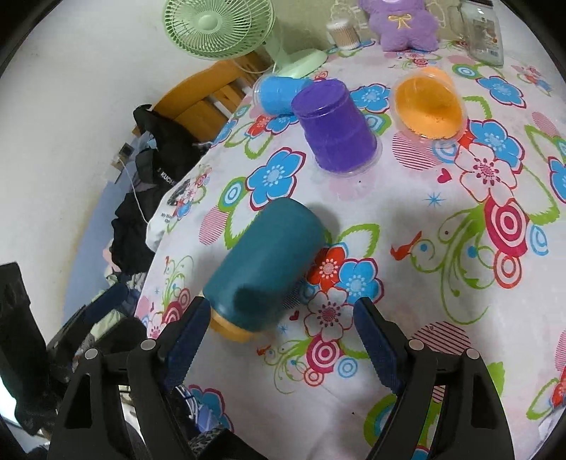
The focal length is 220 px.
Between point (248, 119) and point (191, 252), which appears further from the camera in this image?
point (248, 119)

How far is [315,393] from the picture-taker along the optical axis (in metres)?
0.14

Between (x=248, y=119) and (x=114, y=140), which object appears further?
(x=114, y=140)

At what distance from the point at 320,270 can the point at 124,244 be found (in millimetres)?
1050

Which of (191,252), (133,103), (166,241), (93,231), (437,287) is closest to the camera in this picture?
(437,287)

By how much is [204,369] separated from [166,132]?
91.7 cm

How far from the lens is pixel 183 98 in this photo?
2.135 feet

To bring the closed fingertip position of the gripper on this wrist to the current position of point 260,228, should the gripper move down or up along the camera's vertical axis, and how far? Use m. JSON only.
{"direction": "up", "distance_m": 0.046}

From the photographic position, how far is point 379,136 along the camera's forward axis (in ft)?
0.66

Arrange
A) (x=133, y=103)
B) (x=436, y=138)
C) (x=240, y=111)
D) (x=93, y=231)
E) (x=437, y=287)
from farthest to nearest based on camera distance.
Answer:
(x=93, y=231) → (x=133, y=103) → (x=240, y=111) → (x=436, y=138) → (x=437, y=287)

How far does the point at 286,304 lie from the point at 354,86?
323mm

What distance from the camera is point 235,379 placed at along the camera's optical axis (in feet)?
0.59

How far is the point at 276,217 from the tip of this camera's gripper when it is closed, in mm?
59

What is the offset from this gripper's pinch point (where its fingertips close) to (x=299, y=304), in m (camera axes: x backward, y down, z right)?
(-0.051, 0.017, 0.014)

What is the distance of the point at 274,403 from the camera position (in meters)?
0.15

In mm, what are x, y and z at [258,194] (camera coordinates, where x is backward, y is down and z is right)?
(-262, -58, -28)

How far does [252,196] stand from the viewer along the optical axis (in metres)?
0.27

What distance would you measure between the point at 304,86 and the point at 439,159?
7.85 inches

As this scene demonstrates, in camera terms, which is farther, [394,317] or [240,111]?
[240,111]

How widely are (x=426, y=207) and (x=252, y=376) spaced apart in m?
0.21

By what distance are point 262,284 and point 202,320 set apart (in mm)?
54

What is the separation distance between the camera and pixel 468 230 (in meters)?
0.12

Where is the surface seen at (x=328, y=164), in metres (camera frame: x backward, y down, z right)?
(-0.201, -0.076, 0.046)

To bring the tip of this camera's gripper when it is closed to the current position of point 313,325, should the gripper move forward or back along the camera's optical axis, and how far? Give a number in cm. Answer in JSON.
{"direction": "forward", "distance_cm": 3.6}

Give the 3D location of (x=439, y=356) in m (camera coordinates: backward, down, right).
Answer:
(-0.062, 0.047, 0.064)

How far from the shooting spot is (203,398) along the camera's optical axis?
187 mm

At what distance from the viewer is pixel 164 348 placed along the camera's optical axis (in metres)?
0.07
